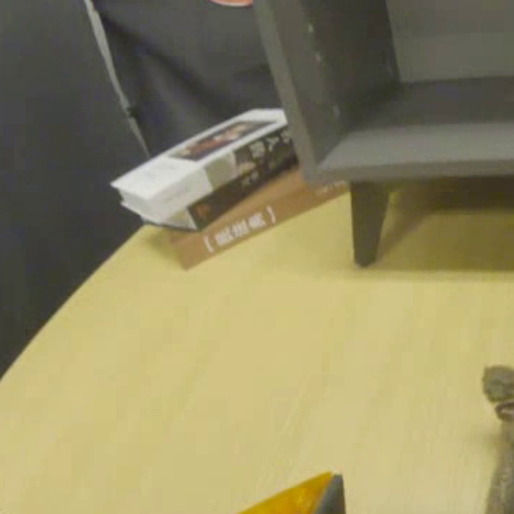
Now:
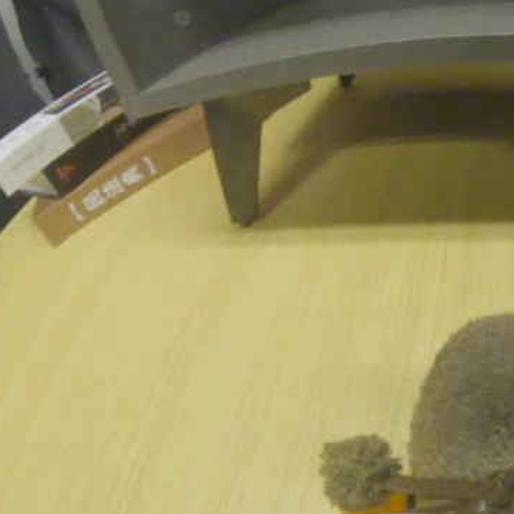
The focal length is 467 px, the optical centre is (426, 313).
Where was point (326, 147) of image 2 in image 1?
[420, 212]
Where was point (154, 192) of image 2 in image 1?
[278, 236]
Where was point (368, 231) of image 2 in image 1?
[454, 274]
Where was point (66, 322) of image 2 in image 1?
[211, 325]
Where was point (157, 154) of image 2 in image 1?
[277, 205]
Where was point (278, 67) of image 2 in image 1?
[412, 165]
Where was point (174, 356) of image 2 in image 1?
[320, 348]
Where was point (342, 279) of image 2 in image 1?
[440, 304]
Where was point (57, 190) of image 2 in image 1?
[196, 225]
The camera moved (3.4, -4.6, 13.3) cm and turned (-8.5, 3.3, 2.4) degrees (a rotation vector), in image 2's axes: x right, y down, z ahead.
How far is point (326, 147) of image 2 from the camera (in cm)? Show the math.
In image 1: (420, 212)
Lens distortion: too large to triangulate
Depth by eye ≈ 35.9 cm
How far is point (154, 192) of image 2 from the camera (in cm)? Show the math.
In image 1: (278, 236)
Lens distortion: too large to triangulate
Depth by eye ≈ 36.1 cm
